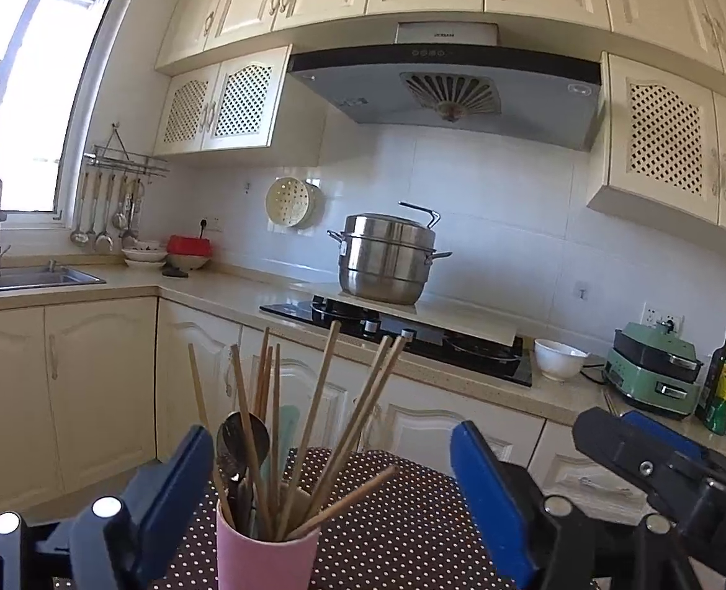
1. Report the depth difference of pixel <108, 454> with respect to pixel <72, 468>. Roughly is fine.
15 cm
2. How big is the depth gap between pixel <618, 141> and pixel <275, 517>? Roughly is fine.
56 cm
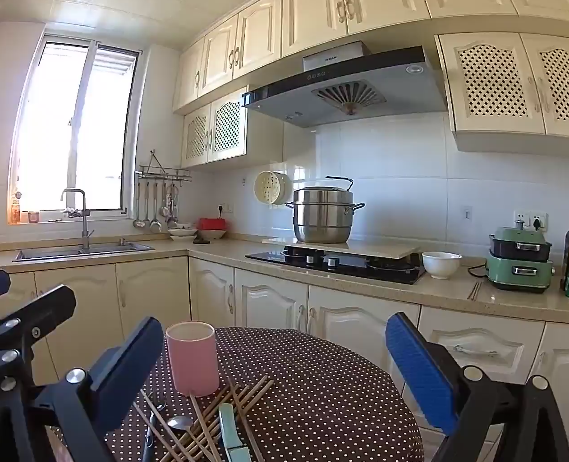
3. Report the depth difference of pixel <299, 169> with respect to pixel <309, 114>. Roughly is fine.
26 cm
4. How big is the depth gap between pixel <167, 257> and pixel <107, 385>? Roughly is fine.
135 cm
